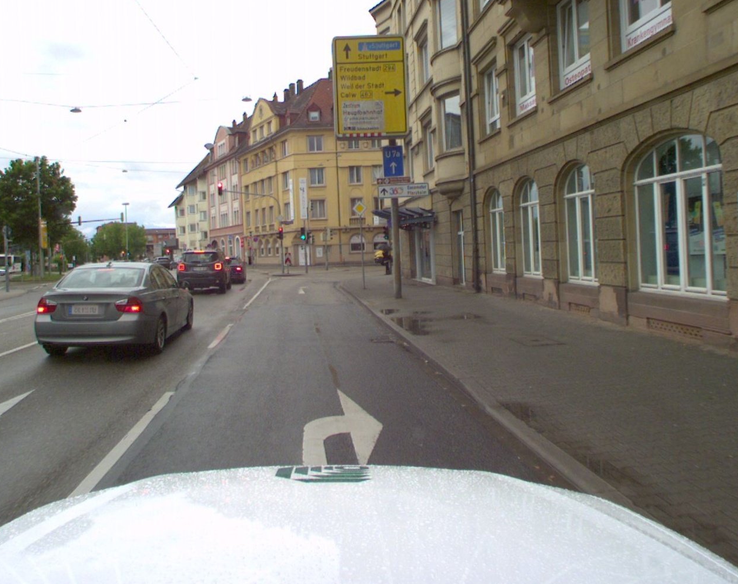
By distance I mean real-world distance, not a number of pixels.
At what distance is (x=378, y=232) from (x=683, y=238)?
49.6 metres

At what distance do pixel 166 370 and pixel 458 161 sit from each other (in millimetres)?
12963

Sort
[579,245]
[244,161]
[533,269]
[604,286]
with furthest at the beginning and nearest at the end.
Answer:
1. [244,161]
2. [533,269]
3. [579,245]
4. [604,286]

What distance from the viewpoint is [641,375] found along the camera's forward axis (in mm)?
6741

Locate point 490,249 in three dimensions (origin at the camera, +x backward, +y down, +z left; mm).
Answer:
(-16518, -1223, -3366)

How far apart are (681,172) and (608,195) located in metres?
1.51

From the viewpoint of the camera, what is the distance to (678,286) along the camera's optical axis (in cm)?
880

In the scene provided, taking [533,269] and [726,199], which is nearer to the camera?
[726,199]

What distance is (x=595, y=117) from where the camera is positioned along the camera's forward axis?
10.0 m

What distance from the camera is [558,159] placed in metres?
11.7

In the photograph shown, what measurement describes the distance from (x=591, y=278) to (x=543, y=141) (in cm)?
309

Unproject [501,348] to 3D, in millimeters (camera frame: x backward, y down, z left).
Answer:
(-8660, 790, -1897)

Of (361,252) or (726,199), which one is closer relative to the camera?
(726,199)

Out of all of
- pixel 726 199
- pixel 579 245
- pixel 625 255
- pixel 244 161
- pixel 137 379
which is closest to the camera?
pixel 137 379

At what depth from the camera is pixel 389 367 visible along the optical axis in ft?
25.8

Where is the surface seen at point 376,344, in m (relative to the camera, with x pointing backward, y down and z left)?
(-9.79, 0.85, -0.08)

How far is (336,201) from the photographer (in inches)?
2236

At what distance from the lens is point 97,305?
7.61 metres

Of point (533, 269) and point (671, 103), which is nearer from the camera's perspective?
point (671, 103)

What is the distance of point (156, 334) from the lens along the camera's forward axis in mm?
8256

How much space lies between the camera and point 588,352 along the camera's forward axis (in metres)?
8.07

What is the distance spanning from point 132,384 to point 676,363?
21.3ft

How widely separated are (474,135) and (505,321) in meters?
7.18
